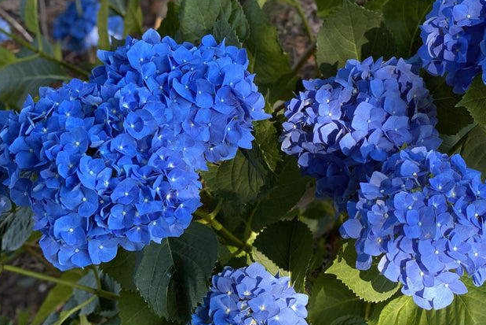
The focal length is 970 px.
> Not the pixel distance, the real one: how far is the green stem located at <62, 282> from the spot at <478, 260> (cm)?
~43.3 centimetres
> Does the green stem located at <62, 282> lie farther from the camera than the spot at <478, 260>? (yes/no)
yes
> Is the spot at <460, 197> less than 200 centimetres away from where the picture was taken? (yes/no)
yes
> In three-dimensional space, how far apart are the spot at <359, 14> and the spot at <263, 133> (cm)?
Straight line: 14.4 centimetres.
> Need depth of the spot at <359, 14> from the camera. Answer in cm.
Looks like 86.3 centimetres.
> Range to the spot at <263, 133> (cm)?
81.6 centimetres from the camera.
